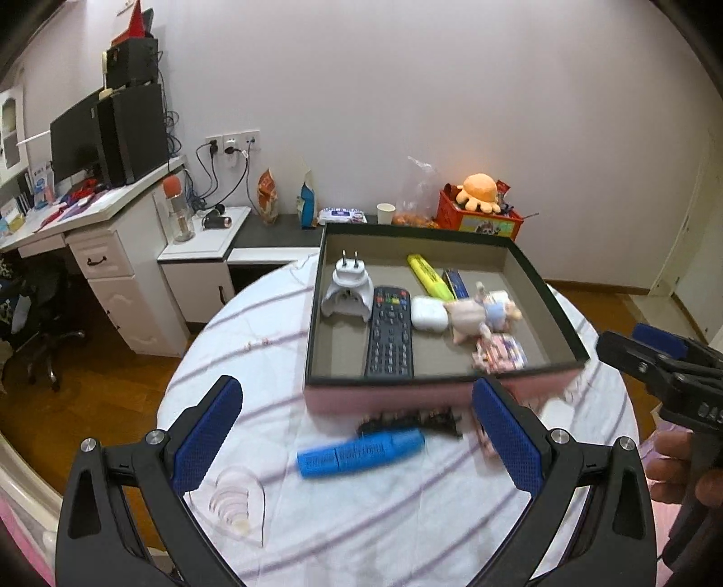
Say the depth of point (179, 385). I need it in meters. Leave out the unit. 0.228
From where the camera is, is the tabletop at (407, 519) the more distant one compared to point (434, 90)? nope
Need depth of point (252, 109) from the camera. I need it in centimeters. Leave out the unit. 86.0
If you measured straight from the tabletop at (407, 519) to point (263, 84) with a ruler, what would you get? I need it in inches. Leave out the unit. 48.7
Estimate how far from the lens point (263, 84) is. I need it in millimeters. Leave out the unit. 794
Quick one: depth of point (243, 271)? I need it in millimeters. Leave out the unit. 958
